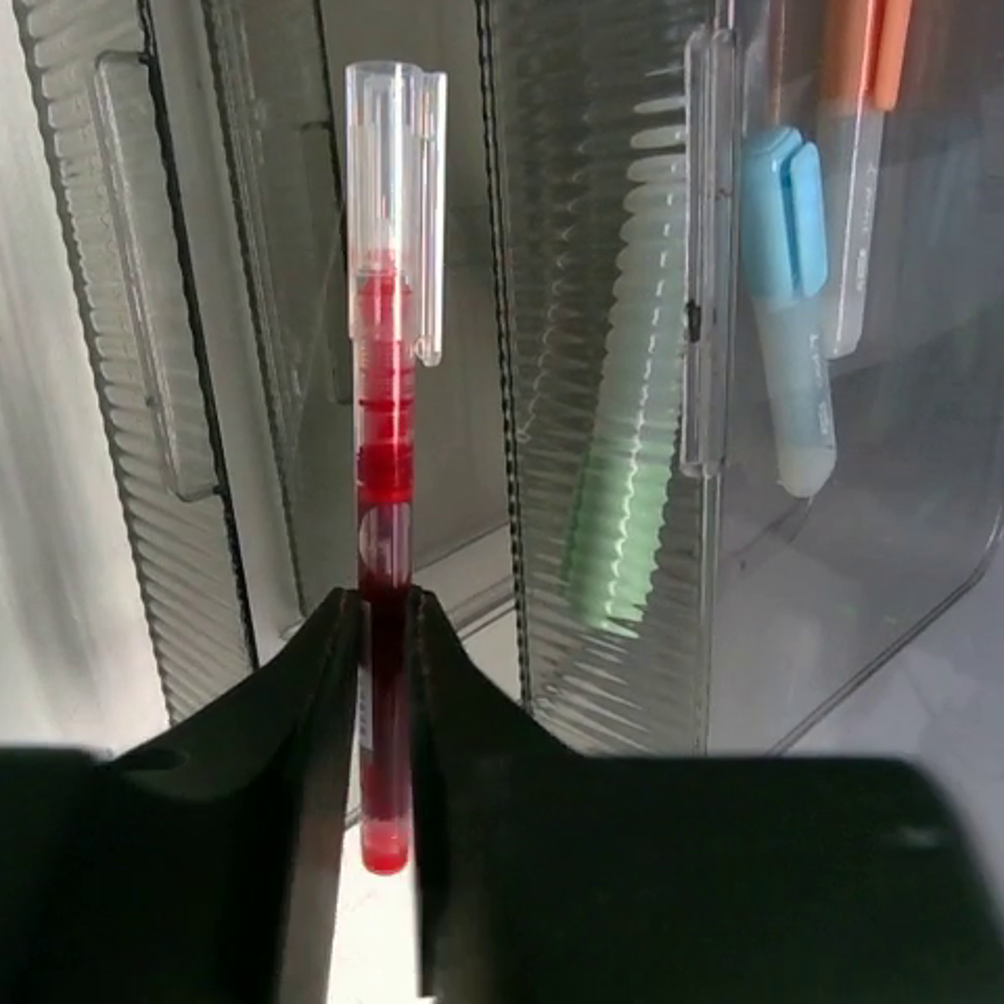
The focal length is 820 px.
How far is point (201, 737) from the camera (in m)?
0.080
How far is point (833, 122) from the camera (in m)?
0.241
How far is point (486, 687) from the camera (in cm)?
9.7
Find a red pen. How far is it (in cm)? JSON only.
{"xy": [396, 99], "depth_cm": 12.3}
